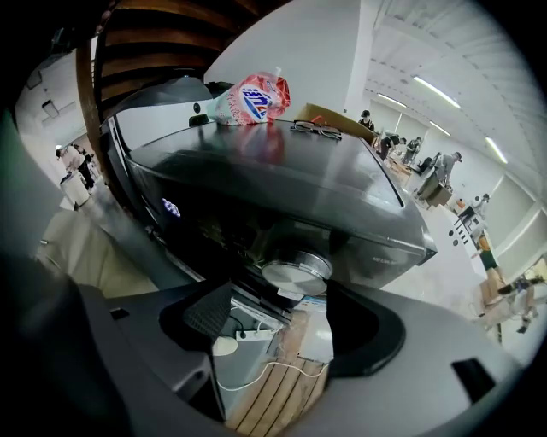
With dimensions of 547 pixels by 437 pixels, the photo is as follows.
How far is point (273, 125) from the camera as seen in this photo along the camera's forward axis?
0.373 m

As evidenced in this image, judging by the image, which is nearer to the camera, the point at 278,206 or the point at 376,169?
the point at 278,206

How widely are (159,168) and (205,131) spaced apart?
0.166 meters

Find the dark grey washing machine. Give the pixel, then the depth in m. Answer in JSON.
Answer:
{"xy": [282, 180], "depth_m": 0.117}

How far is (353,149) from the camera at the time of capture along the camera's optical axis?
0.795ft

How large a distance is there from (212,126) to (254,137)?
24.5cm

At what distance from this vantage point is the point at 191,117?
456mm

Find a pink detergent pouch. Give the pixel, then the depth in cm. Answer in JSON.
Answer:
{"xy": [251, 99], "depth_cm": 32.0}

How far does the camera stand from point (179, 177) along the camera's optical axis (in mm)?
120

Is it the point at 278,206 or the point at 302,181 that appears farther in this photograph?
the point at 302,181

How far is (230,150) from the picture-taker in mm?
172

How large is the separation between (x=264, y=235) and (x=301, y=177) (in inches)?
2.68

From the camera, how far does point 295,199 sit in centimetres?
9.8

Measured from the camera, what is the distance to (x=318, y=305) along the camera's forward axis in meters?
0.192

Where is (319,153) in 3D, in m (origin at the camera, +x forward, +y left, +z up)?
(0.190, -0.072, 0.106)

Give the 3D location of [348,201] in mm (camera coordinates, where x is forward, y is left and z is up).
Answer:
(103, -64, 15)

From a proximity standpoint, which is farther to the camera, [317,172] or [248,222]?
[317,172]

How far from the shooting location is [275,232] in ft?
0.345

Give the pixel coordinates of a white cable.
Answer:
(267,364)

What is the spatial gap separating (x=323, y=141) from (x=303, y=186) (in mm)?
229
